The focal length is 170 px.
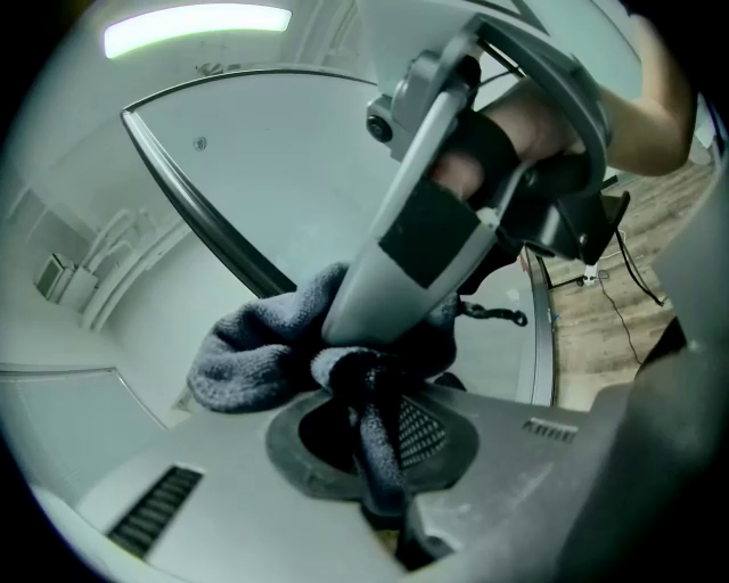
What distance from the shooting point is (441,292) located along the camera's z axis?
0.067m

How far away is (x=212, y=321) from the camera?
3.831 feet

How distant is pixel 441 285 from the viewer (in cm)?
6.5

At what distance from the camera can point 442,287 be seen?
6.5cm

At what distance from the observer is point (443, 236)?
0.193 feet
